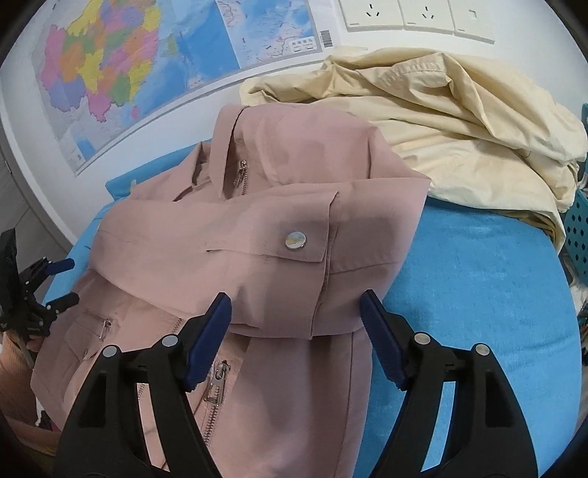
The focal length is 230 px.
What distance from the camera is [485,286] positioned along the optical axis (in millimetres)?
130

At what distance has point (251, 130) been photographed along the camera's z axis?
8.65 inches

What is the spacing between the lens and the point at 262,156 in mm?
200

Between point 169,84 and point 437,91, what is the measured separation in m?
0.43

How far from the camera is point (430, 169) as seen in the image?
16.0cm

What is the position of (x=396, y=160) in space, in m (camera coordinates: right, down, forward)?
(0.072, -0.054, 0.142)

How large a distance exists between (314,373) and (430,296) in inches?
3.91

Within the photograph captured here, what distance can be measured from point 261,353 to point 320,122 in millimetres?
183

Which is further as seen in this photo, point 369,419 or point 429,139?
point 429,139

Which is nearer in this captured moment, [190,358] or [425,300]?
[190,358]

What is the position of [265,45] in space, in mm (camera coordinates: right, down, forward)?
(-45, -293, 252)

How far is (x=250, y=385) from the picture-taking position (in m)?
0.12

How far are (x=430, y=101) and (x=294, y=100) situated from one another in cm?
17.2

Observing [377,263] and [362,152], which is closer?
[377,263]

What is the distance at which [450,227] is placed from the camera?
17.5 cm

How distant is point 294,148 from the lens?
182 millimetres

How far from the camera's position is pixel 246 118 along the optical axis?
0.755ft

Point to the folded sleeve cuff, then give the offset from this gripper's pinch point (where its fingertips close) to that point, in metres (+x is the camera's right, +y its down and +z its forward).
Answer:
[330, 265], offset (0.020, -0.021, 0.001)
